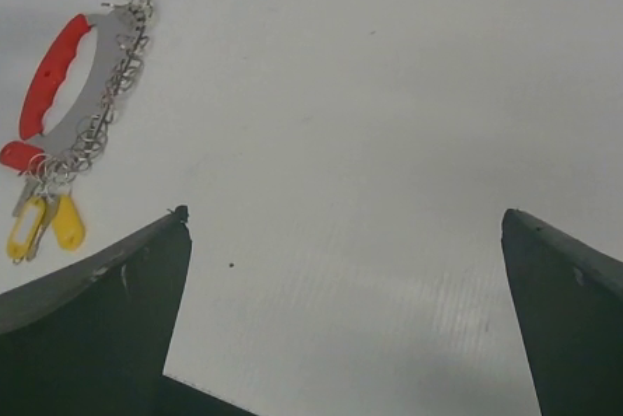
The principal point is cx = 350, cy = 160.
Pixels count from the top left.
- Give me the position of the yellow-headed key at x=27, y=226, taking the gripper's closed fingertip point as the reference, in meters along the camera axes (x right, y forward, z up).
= [-0.246, 0.266, -0.033]
